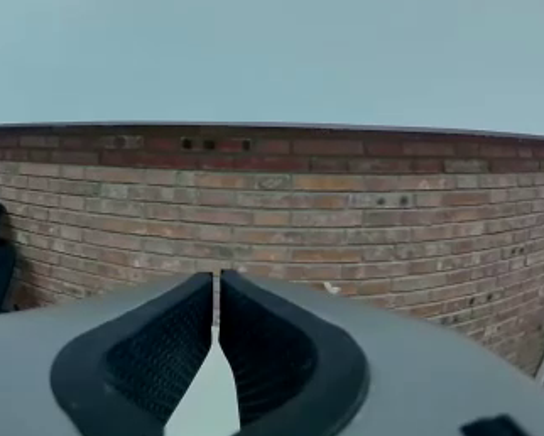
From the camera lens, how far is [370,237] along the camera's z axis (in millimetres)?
890

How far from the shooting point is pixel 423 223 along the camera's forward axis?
903 millimetres

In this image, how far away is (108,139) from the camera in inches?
29.42

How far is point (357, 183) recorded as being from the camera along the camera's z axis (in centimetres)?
85.1

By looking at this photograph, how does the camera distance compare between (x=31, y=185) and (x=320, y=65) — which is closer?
(x=320, y=65)

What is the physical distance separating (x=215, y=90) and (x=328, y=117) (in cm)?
31.9

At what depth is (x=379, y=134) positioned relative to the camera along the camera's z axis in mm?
827

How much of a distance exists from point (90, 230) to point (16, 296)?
1.919 feet

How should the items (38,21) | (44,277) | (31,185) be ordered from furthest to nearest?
(44,277) > (31,185) > (38,21)

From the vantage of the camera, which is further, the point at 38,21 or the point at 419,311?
the point at 419,311

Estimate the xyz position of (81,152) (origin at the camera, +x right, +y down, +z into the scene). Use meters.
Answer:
(-0.684, -0.207, 0.747)

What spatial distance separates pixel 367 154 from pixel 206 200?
1.807 feet

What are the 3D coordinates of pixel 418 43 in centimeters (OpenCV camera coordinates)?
(47.8, -49.5, 64.0)

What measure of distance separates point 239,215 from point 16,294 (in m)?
1.091

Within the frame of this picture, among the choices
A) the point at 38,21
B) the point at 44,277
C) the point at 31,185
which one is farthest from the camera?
the point at 44,277

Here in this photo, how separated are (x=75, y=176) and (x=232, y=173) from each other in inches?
23.31

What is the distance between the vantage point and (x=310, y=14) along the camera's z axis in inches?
23.44

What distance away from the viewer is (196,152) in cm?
78.6

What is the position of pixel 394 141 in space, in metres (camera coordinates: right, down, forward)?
(0.425, -0.242, 0.836)

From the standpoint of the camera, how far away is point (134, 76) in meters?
0.582

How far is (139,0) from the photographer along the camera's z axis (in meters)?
0.527

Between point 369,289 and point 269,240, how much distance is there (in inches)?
15.68

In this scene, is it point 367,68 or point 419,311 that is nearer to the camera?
point 367,68
